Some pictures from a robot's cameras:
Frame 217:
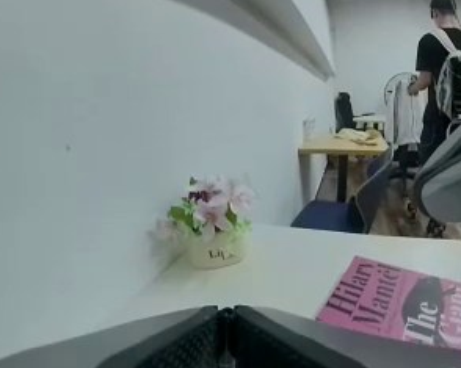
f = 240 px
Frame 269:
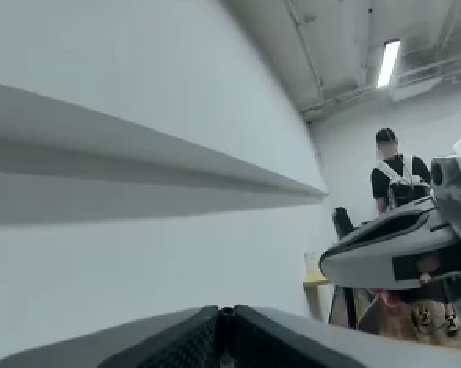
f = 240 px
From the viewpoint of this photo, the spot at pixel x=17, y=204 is 33.4 centimetres away.
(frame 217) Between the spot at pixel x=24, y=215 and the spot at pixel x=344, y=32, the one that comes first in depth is the spot at pixel x=24, y=215.
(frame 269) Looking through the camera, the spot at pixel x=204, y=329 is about 8.8 centimetres away.
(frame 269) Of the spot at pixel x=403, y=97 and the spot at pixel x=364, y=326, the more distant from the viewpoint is the spot at pixel x=403, y=97.
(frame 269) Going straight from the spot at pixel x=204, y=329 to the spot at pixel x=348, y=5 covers 350.1 centimetres.
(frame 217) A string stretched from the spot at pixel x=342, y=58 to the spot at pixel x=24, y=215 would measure 529.7 centimetres.
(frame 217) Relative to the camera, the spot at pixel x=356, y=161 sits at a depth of 371.0 centimetres.
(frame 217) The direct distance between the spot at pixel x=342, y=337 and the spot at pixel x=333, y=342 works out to 0.4 centimetres.
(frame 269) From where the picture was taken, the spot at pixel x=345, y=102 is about 463.0 centimetres away.
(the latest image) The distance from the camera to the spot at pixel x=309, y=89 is 389.9 centimetres.
